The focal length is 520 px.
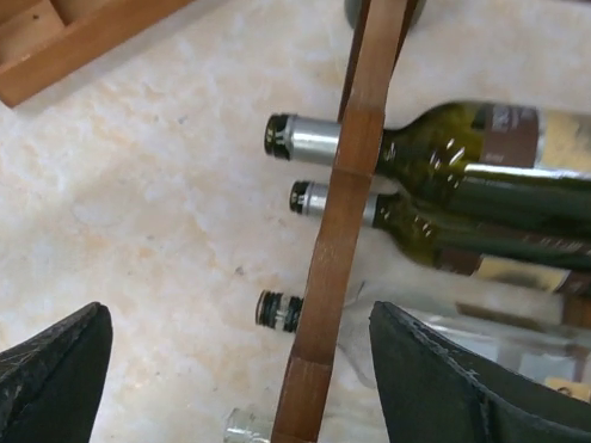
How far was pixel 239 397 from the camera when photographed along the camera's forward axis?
0.42 m

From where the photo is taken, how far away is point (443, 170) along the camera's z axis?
0.928ft

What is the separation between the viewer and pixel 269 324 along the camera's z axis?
0.40 meters

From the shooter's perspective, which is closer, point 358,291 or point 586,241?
point 586,241

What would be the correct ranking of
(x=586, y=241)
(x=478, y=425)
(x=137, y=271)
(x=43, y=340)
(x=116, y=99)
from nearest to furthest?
(x=478, y=425)
(x=43, y=340)
(x=586, y=241)
(x=137, y=271)
(x=116, y=99)

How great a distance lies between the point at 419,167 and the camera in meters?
0.29

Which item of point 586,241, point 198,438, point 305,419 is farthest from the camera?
point 198,438

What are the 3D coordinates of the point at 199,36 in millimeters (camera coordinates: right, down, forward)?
(-95, -181, 506)

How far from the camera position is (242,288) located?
0.44 meters

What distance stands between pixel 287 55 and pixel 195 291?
24.1 cm

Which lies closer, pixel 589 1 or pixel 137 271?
pixel 589 1

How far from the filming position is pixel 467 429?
0.283ft

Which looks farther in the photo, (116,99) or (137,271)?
(116,99)

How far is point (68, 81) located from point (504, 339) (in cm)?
45.3

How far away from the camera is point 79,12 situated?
509 millimetres

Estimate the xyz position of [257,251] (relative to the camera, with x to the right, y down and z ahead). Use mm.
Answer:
(-34, 26, 451)

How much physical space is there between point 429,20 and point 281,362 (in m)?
0.35

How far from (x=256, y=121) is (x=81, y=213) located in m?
0.18

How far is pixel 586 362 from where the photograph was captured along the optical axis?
40.1 centimetres

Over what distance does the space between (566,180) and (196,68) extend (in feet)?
1.15

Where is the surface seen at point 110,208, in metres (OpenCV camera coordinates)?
(-0.169, -0.012, 0.459)

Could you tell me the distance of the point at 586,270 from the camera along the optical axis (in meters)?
0.34

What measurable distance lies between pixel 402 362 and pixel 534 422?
5.0 cm
